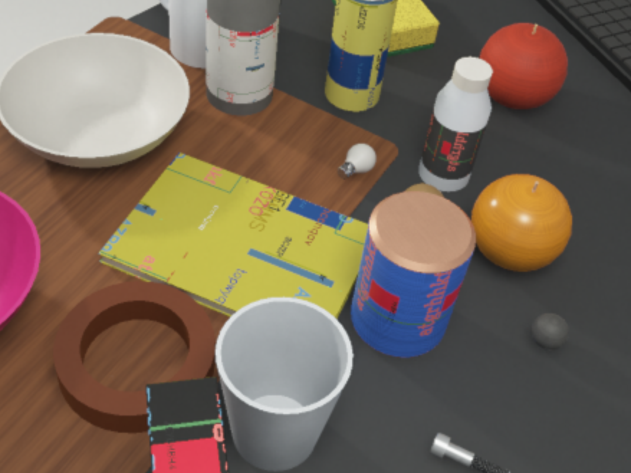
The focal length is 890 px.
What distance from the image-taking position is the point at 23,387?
2.049 feet

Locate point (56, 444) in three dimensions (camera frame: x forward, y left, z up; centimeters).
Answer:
(59.9, 17.3, -13.9)

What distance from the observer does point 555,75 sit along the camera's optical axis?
825 millimetres

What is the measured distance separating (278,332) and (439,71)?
1.360 feet

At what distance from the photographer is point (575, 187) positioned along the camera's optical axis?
80.9 cm

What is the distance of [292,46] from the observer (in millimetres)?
905

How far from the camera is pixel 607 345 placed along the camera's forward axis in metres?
0.70

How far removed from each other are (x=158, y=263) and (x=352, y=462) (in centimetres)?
21.3

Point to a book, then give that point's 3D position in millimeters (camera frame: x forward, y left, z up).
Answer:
(236,242), at (714, 63, -5)

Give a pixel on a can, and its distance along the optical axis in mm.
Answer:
[361,36], 776 mm

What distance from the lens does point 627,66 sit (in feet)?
2.99

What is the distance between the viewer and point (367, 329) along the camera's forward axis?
661mm

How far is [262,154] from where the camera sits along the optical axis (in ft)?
2.62

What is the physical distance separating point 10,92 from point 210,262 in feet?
0.80

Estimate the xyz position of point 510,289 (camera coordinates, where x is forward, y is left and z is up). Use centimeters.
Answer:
(72.4, -15.8, -4.3)
